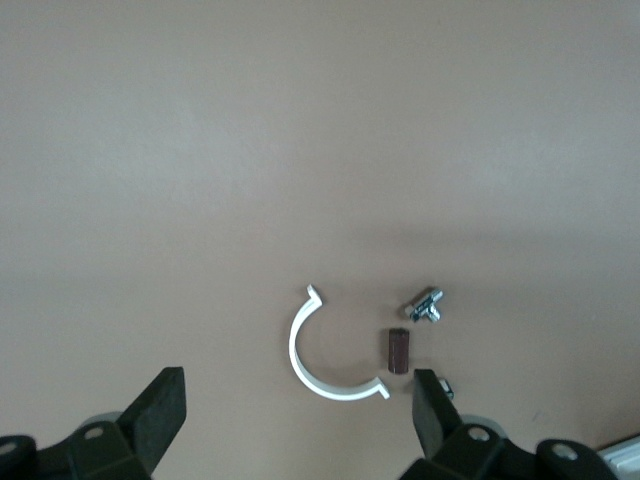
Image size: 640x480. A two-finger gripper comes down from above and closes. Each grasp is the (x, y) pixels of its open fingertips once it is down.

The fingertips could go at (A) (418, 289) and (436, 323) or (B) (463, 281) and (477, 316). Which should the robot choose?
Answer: A

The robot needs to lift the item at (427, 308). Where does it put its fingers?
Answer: [[416, 291], [437, 323]]

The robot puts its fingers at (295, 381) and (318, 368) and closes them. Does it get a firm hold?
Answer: Yes

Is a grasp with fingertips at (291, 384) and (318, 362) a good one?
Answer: Yes

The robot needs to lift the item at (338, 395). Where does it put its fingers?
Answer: [[294, 377], [312, 365]]

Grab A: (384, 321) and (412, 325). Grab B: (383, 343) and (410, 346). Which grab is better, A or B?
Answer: B

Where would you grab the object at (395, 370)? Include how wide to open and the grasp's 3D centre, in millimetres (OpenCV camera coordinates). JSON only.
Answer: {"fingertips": [[380, 348], [412, 348]], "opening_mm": 48, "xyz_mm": [109, 154, 572]}

